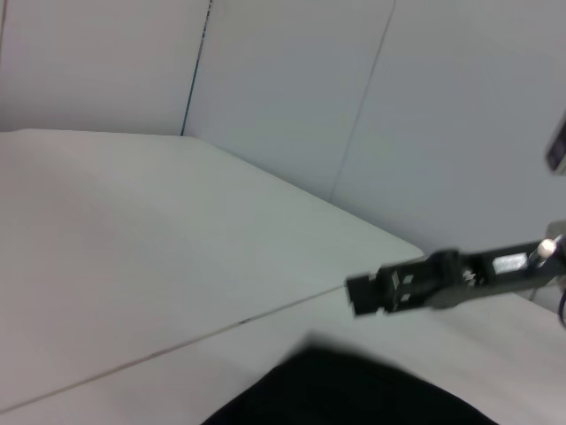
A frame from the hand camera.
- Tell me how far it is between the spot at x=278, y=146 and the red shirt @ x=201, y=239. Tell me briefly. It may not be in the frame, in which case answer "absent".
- absent
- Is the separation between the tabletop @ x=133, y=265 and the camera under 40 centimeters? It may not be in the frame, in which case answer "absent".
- no
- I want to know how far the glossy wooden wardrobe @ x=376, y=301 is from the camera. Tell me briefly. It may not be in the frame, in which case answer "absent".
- absent
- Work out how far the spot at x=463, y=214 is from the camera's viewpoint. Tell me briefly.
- In camera coordinates, the spot at x=463, y=214 has a depth of 87.7 centimeters.
